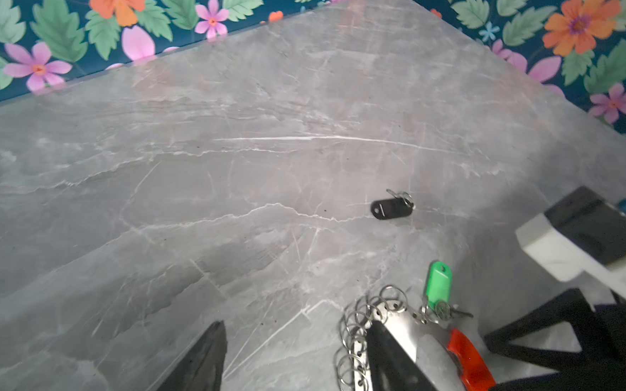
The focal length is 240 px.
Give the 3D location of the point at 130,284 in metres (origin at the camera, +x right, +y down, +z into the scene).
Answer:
(-0.163, 0.074, 0.200)

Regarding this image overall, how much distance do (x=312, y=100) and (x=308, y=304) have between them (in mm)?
259

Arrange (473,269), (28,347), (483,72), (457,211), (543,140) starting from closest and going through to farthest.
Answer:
(28,347) < (473,269) < (457,211) < (543,140) < (483,72)

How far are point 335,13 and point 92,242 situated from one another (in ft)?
1.73

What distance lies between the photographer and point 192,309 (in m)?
0.20

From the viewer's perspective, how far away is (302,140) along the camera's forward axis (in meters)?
0.31

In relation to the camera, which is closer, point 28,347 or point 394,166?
point 28,347

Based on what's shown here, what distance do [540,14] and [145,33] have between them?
27.24 inches

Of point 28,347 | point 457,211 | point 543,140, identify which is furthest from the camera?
point 543,140

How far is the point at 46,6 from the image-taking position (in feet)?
0.86

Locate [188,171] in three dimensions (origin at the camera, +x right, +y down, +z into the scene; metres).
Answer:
(-0.142, -0.026, 0.261)

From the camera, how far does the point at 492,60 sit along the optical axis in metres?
0.48

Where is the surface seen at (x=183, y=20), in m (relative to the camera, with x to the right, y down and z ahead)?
(-0.205, -0.258, 0.367)

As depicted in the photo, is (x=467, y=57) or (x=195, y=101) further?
(x=467, y=57)

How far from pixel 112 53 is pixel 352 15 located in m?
0.42

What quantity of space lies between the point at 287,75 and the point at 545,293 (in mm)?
403

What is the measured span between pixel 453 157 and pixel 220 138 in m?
0.31

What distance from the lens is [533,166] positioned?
355 mm

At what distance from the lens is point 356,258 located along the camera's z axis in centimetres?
24.7

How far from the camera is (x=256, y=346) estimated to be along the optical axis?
0.640 ft

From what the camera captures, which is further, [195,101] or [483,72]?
[483,72]

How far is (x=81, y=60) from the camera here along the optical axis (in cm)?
31.2

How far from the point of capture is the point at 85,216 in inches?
8.65
